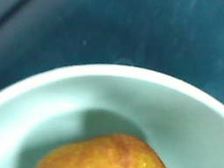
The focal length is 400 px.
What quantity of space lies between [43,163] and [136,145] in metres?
0.04

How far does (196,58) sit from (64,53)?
0.06 metres

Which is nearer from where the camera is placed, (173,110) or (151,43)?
(173,110)

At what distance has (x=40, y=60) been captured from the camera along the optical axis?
0.17 m

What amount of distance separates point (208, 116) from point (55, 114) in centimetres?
6.5

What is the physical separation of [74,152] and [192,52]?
2.95 inches

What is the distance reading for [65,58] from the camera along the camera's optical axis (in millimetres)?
176

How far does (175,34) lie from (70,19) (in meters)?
0.05

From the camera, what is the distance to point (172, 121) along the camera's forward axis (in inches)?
6.47

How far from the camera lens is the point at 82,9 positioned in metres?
0.18

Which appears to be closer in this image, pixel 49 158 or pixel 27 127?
pixel 49 158

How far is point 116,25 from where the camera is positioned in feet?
0.59

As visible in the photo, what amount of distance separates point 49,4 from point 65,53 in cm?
2.2

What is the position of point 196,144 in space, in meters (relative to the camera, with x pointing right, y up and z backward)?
(0.034, -0.025, -0.165)

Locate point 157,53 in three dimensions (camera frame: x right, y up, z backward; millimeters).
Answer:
(20, 13, -181)

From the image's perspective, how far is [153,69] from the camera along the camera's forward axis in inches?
7.08

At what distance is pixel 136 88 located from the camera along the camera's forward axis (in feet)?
0.48

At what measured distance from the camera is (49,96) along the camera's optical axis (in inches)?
6.54

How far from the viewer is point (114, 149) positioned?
139mm

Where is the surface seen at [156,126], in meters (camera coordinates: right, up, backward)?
(0.019, -0.018, -0.173)
